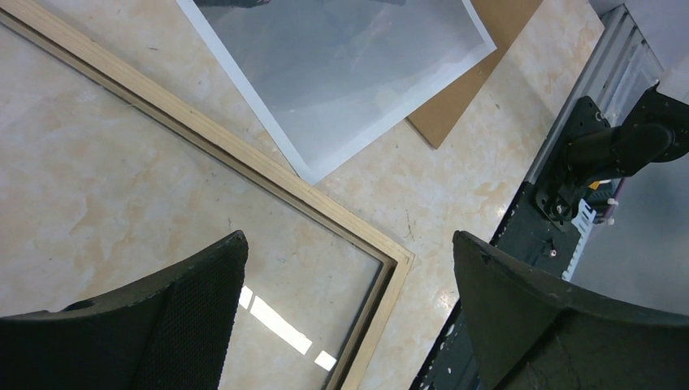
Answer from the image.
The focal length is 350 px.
How much do the fingers need to go left or right to get in line with the brown hardboard backing sheet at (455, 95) in mm? No need to be exact. Say it as you would aloud.

right by one hundred seventeen millimetres

find the forward offset of the brown hardboard backing sheet from the fingertips along the tool axis
[mm] No need to be exact. Say it as you would aloud.

two hundred fifty-seven millimetres

